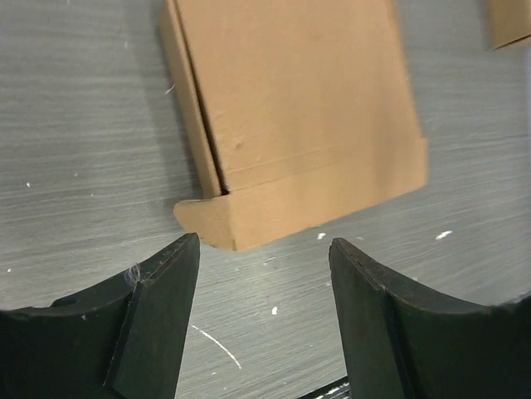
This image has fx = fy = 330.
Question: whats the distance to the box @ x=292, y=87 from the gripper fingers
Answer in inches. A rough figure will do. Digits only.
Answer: 8

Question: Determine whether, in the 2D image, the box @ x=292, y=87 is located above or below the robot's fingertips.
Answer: above

